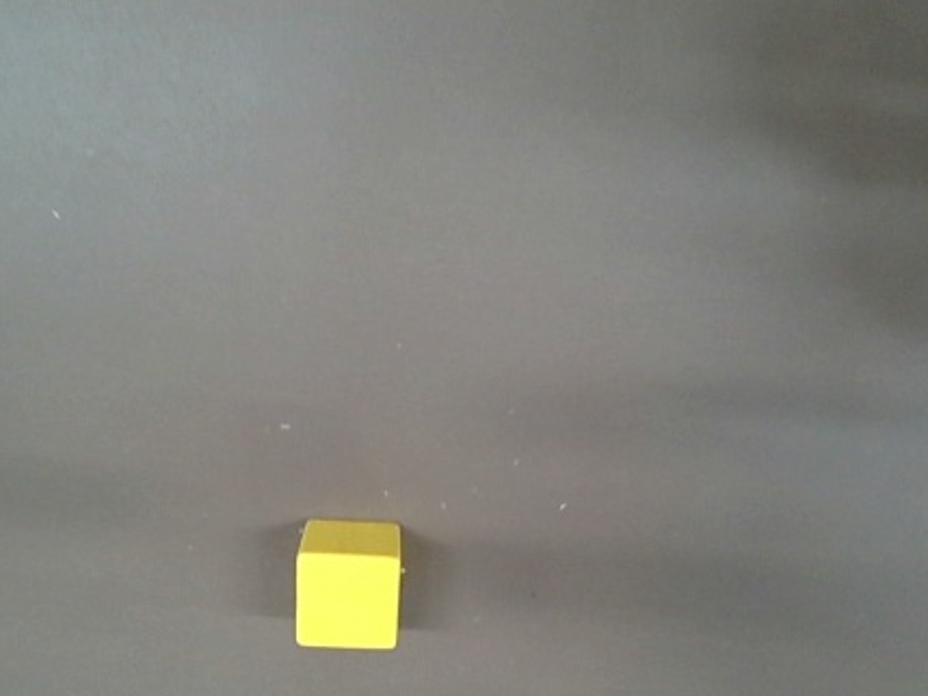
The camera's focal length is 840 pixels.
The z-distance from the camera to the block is 15.8 in.
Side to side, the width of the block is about 2.0 in.
